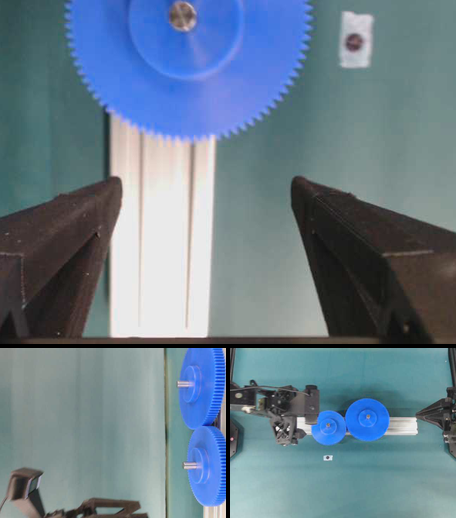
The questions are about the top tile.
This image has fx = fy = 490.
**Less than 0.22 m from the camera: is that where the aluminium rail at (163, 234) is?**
No.

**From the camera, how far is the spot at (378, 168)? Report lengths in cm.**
I'd estimate 30.6 cm.

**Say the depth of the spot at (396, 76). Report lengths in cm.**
29.6 cm.

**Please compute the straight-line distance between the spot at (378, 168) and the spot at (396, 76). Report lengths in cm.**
approx 5.6 cm

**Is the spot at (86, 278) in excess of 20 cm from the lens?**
No.

